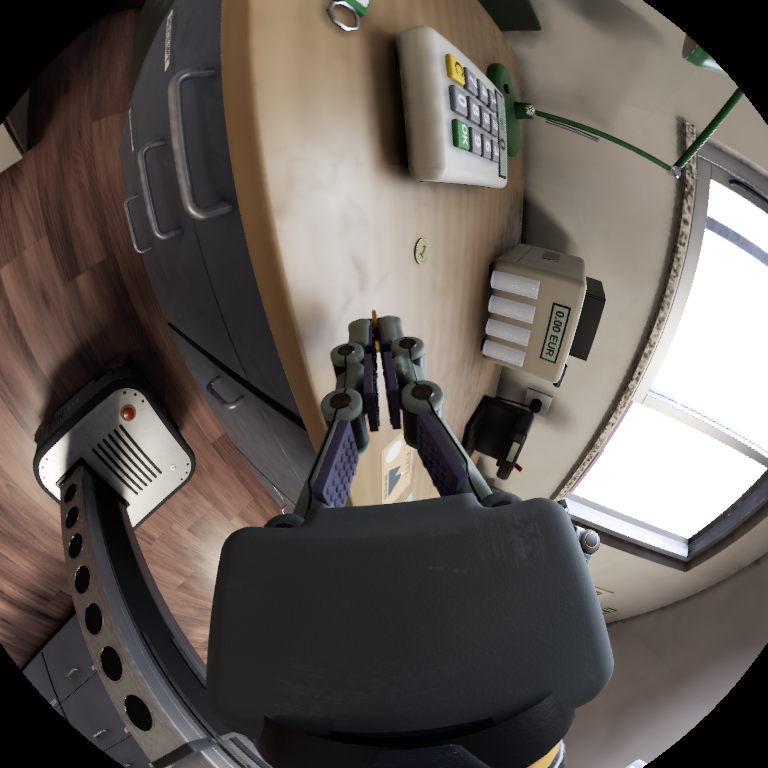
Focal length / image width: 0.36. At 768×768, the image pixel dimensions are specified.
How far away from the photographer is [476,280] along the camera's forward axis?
0.346 metres

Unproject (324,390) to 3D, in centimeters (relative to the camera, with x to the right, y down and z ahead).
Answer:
(-3.9, 0.4, 17.8)

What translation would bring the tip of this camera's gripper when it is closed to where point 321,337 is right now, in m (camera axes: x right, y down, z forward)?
(-0.034, -0.011, 0.021)

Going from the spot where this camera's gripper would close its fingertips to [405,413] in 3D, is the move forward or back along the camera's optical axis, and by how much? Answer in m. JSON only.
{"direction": "back", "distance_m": 0.042}

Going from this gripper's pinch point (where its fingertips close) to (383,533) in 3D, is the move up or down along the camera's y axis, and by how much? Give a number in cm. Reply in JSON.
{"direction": "down", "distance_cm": 4.4}

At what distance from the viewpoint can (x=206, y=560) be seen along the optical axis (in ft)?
3.558

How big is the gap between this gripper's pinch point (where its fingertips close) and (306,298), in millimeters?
48

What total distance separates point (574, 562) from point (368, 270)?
0.179 meters

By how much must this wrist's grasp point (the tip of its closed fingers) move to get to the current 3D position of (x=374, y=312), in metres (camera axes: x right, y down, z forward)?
(-0.002, -0.022, 0.006)

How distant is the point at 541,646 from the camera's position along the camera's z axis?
0.083ft

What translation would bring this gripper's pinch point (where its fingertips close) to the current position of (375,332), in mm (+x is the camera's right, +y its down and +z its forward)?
(-1, -10, 3)

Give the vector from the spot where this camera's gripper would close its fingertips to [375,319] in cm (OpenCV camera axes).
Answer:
(-0.1, -1.7, 0.3)

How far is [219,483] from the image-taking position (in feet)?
3.545

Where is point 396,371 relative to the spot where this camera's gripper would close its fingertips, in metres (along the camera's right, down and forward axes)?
(0.008, 0.011, -0.030)

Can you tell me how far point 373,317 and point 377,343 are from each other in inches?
0.55

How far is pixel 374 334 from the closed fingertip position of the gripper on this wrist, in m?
0.010

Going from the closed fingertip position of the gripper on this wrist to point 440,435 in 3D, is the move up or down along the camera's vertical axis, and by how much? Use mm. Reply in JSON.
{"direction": "down", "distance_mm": 32}

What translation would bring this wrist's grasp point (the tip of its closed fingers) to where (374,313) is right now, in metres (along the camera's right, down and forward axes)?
(-0.002, -0.021, 0.006)

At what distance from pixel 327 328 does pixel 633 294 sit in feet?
2.126

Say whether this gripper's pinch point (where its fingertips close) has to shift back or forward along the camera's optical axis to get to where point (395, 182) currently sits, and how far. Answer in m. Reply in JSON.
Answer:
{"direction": "forward", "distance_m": 0.019}
